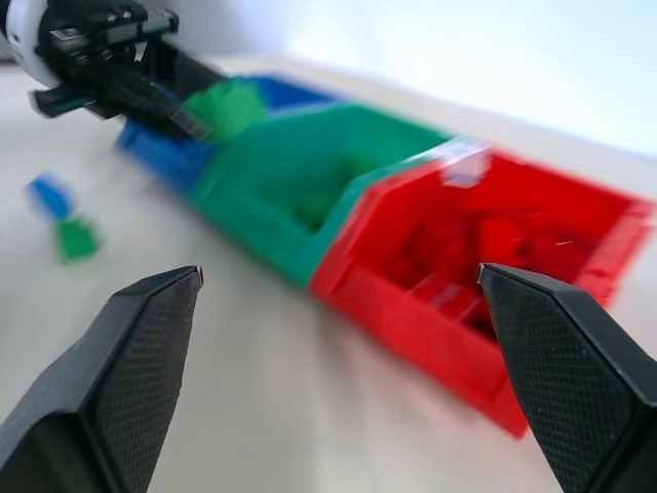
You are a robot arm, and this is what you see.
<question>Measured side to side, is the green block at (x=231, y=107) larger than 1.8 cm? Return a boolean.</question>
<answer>true</answer>
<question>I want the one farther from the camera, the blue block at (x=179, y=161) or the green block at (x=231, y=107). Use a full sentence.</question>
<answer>Comparing how far the blue block at (x=179, y=161) and the green block at (x=231, y=107) are from the camera, the farther is the blue block.</answer>
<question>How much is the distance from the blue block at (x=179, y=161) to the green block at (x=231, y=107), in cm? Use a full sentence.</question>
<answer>Measured in 3D, the distance from the blue block at (x=179, y=161) to the green block at (x=231, y=107) is 7.9 cm.</answer>
